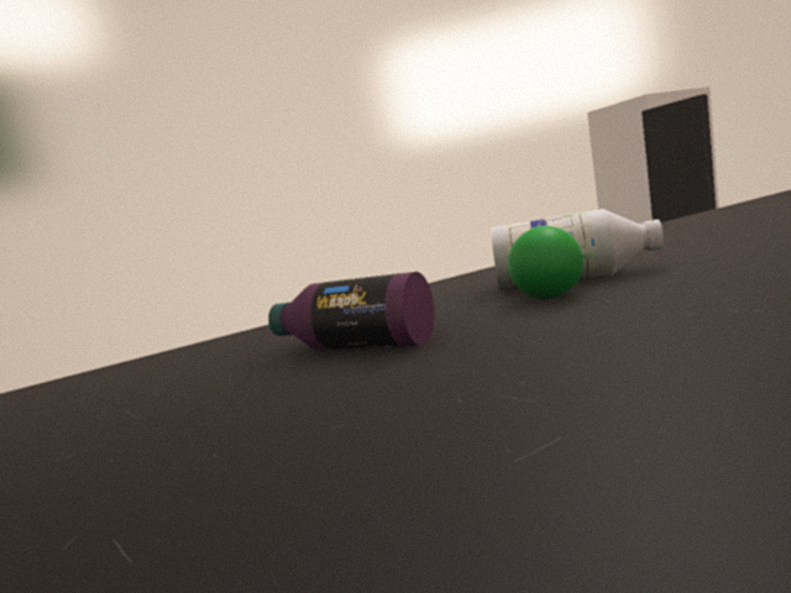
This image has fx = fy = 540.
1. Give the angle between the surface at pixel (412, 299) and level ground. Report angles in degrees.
90
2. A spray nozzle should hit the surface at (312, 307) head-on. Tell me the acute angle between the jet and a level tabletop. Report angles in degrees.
29
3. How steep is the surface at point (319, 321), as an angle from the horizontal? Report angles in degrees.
86
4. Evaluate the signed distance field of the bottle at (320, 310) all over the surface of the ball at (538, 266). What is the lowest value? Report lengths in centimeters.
9.2
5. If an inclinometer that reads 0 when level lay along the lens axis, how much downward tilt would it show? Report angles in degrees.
10
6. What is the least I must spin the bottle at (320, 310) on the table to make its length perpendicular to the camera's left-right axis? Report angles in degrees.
62
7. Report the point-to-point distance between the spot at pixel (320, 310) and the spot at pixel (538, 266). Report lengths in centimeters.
19.4
